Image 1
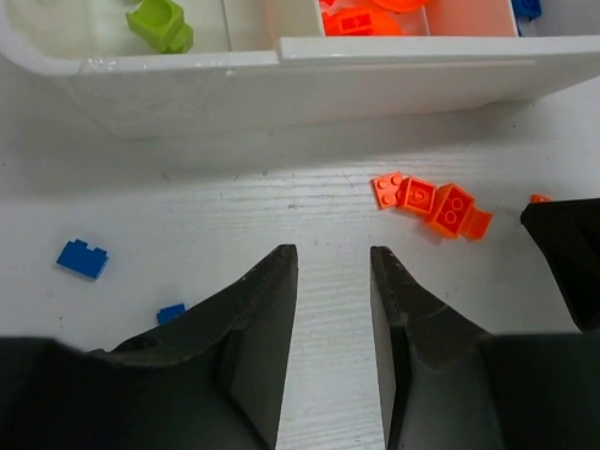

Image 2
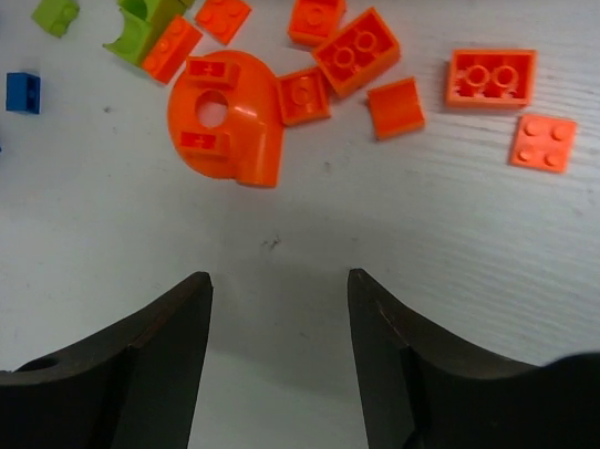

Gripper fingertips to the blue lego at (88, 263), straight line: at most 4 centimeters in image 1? No
